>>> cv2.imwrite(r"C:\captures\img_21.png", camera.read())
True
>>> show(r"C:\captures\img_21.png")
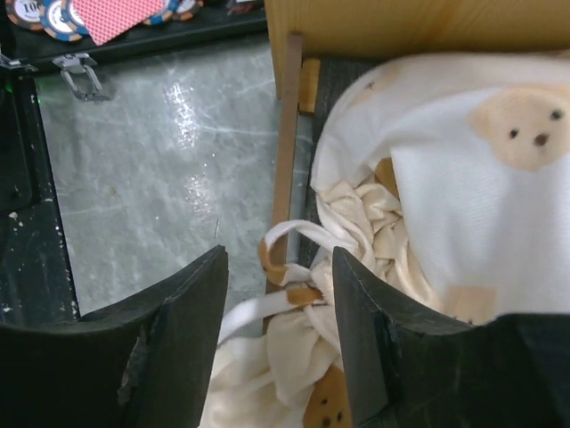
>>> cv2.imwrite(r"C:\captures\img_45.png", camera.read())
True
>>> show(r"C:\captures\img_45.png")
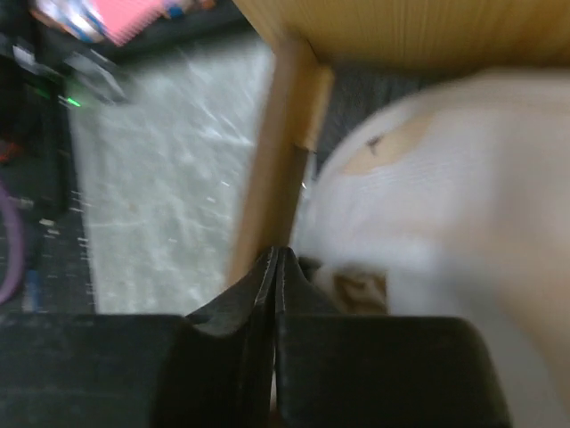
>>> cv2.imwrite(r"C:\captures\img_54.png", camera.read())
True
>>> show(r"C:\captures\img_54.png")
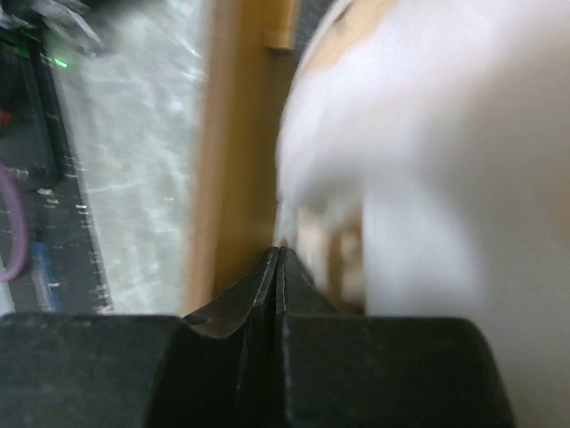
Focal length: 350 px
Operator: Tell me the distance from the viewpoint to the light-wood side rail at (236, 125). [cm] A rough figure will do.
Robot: 11
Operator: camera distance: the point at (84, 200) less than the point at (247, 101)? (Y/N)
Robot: N
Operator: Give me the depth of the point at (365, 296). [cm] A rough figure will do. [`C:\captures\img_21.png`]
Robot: 9
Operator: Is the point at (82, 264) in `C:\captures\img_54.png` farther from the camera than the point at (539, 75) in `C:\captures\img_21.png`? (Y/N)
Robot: Y
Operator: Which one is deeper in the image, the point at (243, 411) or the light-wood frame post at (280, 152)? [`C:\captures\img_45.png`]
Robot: light-wood frame post at (280, 152)
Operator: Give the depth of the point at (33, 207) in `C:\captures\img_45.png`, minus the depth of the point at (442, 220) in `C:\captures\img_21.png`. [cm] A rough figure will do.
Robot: 14
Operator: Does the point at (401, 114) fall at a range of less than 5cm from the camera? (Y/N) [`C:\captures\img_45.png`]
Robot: N
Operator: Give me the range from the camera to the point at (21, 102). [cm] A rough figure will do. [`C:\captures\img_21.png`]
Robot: 29
